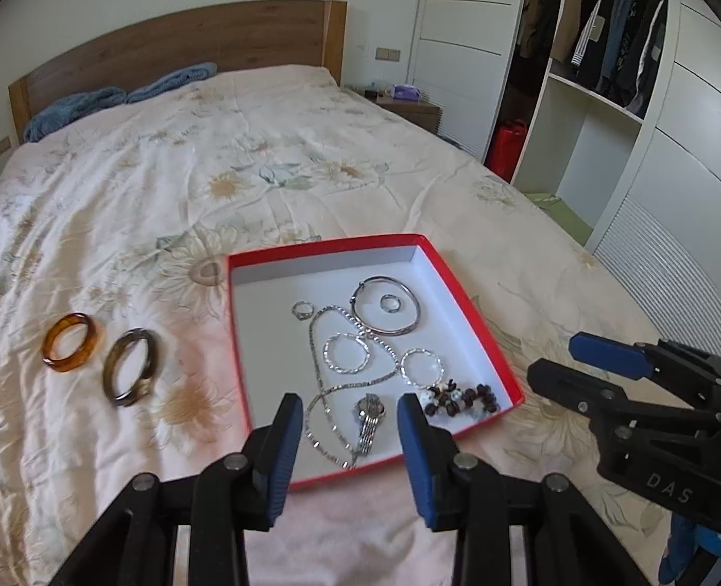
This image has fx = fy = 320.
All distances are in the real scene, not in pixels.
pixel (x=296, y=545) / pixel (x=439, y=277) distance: 27.1 cm.
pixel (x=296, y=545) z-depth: 15.4 cm.
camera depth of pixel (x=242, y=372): 21.6 cm.
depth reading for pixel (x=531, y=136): 120.5 cm.
